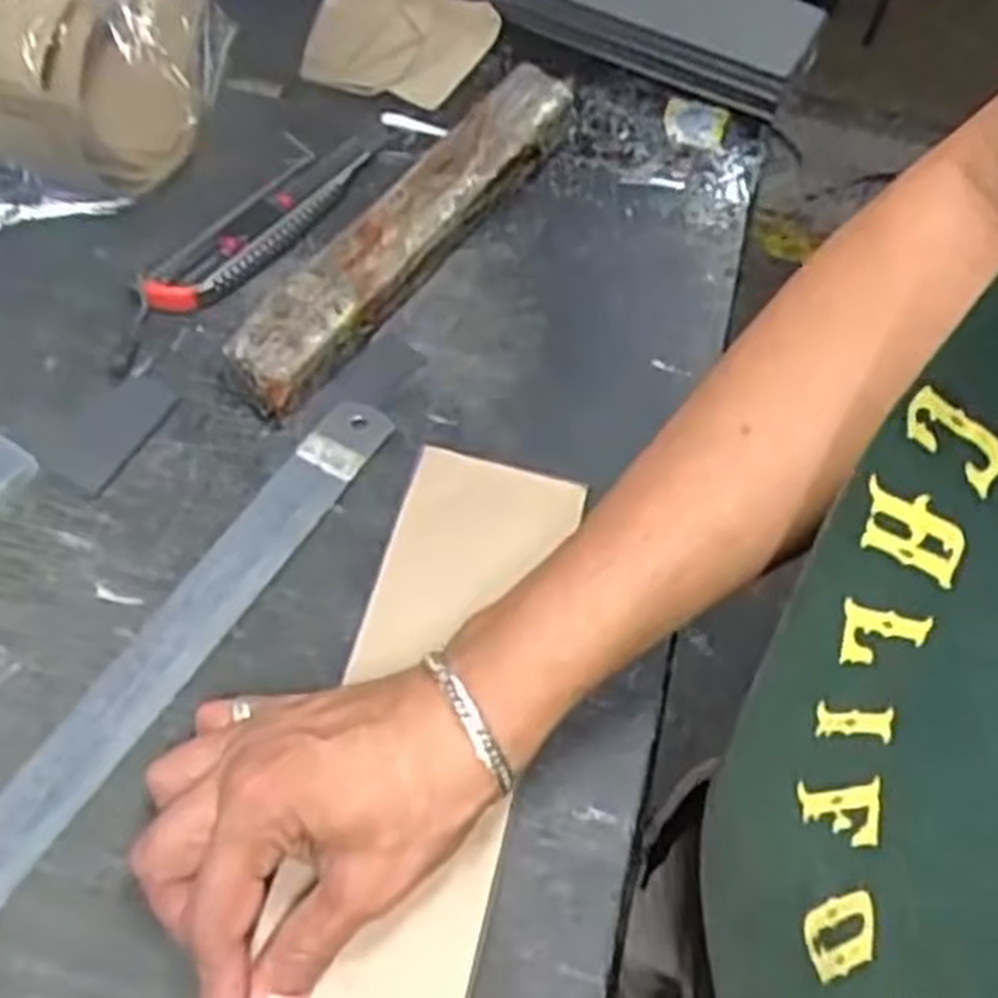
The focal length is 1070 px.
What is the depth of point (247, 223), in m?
0.57
